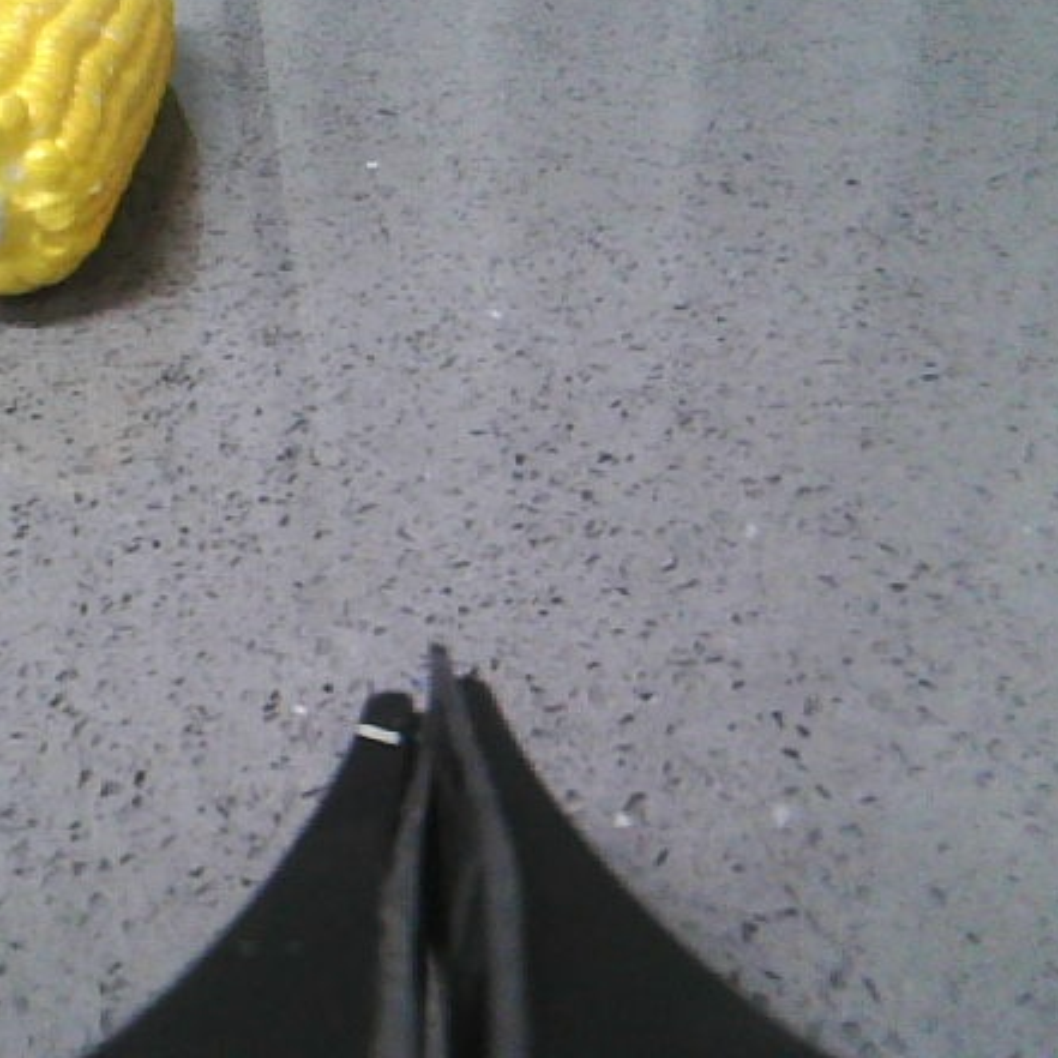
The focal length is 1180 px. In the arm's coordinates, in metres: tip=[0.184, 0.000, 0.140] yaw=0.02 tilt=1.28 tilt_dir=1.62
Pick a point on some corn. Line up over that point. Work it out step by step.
Corn: at (13, 133)
Going straight down, the gripper lands at: (467, 965)
Offset right in the picture ≈ -0.079 m
Offset up in the picture ≈ 0.146 m
Picture right, in the arm's axes = (cos(yaw), sin(yaw)) = (cos(0.02), sin(0.02)) = (1.000, 0.020)
Picture up, in the arm's axes = (-sin(yaw), cos(yaw)) = (-0.020, 1.000)
Move = offset right × picture right + offset up × picture up = -0.079 × (1.000, 0.020) + 0.146 × (-0.020, 1.000) = (-0.082, 0.144) m
Target = tip + move = (0.184, 0.000) + (-0.082, 0.144) = (0.102, 0.144) m
Distance to move = √((-0.082)² + 0.144²) = 0.166 m
Lined up before the move (within 0.02 m)? 0.166 ≥ 0.02, so no
